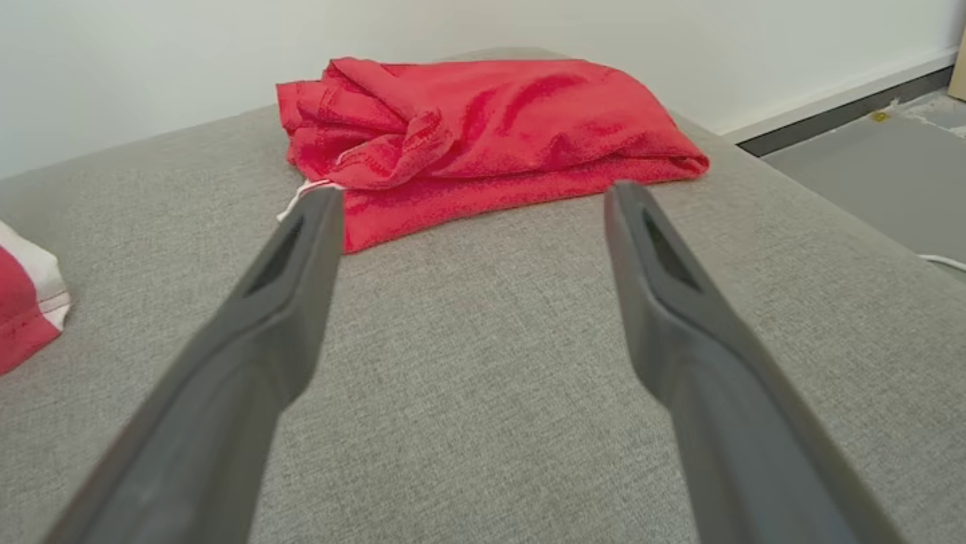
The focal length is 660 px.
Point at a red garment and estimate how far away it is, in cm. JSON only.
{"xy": [446, 141], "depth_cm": 30.4}
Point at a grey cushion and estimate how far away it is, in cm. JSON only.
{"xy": [475, 494], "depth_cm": 20.0}
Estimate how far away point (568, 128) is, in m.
0.323
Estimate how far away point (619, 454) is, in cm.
20.6
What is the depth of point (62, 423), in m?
0.226
